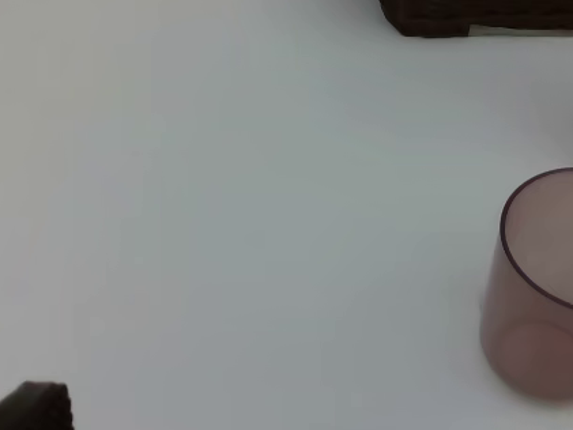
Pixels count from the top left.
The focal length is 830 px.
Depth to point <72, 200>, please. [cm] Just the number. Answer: 47.3
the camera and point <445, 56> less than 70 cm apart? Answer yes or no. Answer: Yes.
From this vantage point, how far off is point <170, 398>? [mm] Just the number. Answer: 394
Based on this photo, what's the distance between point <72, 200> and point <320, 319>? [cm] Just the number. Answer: 16.1
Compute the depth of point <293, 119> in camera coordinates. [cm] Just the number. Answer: 50.4
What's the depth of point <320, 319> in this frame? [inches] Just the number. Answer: 16.4
